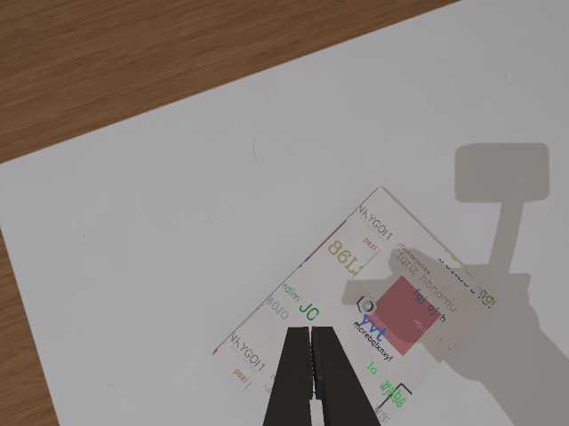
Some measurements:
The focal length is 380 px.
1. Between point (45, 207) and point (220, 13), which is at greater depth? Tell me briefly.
It would be point (220, 13).
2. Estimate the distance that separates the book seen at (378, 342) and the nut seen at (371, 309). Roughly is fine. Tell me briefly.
Just about 26mm.
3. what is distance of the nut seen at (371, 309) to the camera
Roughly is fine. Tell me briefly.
The depth is 288mm.
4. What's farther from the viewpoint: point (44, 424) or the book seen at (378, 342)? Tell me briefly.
Point (44, 424).
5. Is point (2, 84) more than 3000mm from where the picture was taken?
no
